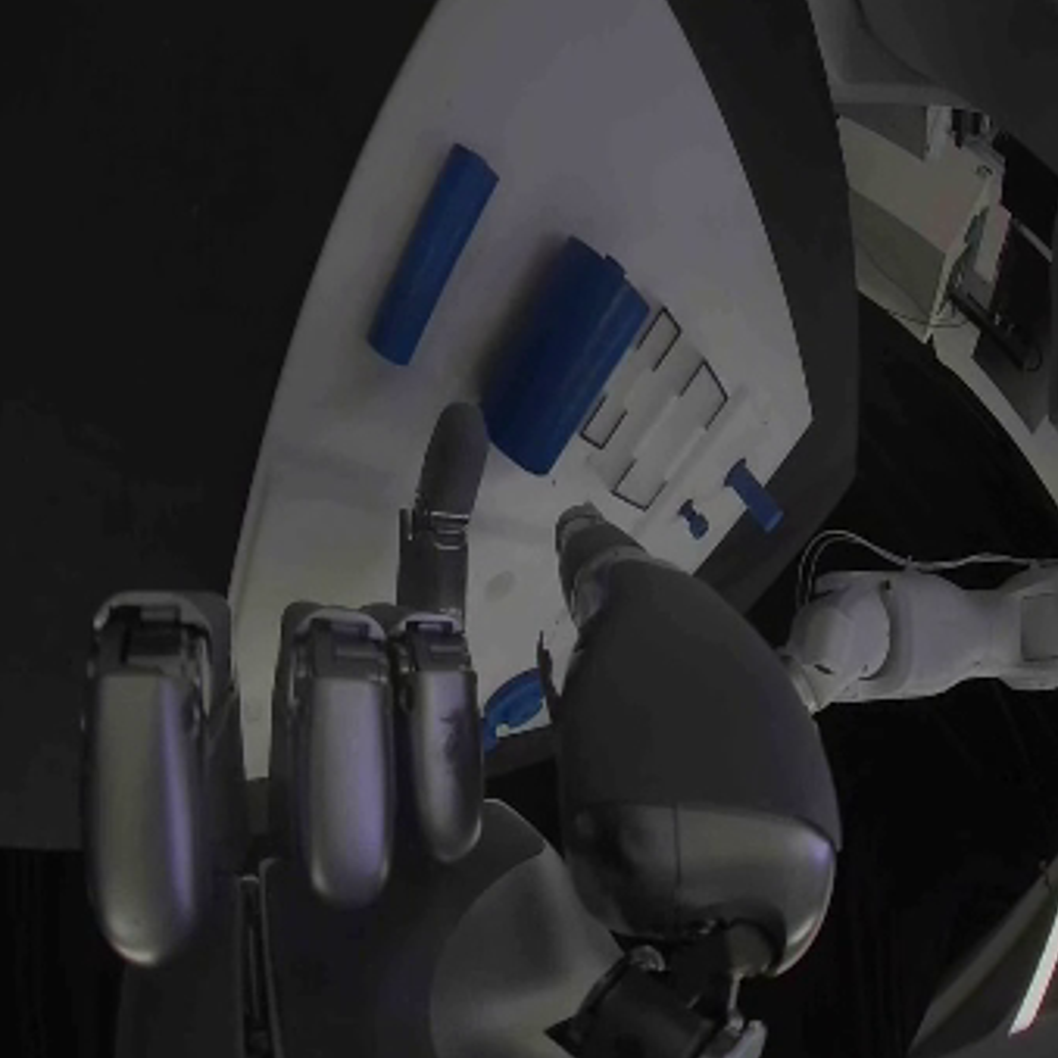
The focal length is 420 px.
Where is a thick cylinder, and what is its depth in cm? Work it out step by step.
Location: (560, 347)
Edges: (511, 329), (604, 386)
Apparent size = √((604 − 511)² + (386 − 329)²) = 109 px
Real size ≈ 3.3 cm
Distance = focal length × real size ÷ apparent size = 420 × 3.3 ÷ 109 = 12.7 cm
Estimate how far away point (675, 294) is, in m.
0.155
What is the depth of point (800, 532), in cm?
52.3
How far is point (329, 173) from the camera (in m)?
0.088
